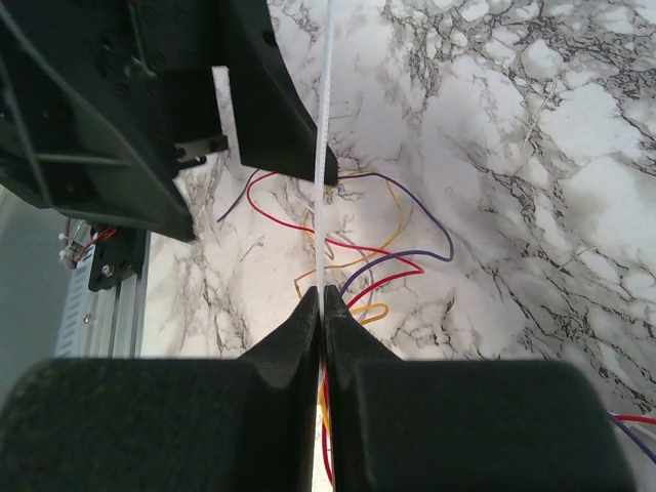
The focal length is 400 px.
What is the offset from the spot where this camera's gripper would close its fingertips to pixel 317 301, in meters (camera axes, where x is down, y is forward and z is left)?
(-0.001, -0.021, -0.002)

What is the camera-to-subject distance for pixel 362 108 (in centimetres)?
34.1

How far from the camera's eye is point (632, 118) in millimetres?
224

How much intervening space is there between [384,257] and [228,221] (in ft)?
0.530

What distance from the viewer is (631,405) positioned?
16.8 cm

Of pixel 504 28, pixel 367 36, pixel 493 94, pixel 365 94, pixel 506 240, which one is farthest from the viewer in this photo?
pixel 367 36

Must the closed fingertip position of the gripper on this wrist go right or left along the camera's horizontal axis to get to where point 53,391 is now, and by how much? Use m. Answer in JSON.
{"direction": "left", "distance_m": 0.016}

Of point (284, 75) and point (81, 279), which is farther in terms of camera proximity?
point (81, 279)

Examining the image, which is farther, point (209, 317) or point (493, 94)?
point (209, 317)

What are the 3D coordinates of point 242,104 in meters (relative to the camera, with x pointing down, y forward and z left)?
(-0.072, 0.201, 0.044)

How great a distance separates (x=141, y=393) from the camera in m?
0.032

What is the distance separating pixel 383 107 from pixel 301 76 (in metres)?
0.125

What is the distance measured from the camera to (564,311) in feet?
0.644

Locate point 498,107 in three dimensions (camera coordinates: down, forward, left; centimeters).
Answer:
(-9.6, 27.2, -11.5)

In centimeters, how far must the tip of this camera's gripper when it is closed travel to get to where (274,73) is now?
10.5

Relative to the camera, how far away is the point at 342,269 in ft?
0.895

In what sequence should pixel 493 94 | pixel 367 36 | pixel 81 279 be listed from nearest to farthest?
pixel 493 94 → pixel 367 36 → pixel 81 279

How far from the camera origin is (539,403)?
0.031m

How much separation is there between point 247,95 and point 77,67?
7.7 centimetres

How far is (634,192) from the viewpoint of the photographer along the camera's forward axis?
206mm

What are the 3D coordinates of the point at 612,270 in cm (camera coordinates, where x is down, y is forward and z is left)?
(1.1, 19.4, -13.8)

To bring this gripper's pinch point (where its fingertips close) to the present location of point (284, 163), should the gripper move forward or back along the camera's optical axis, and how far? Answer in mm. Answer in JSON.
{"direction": "forward", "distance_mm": 46}

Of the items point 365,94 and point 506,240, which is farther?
point 365,94

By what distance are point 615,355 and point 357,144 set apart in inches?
8.78

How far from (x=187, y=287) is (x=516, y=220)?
260 millimetres

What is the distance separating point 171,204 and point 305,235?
7.02 inches

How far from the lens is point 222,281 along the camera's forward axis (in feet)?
1.064
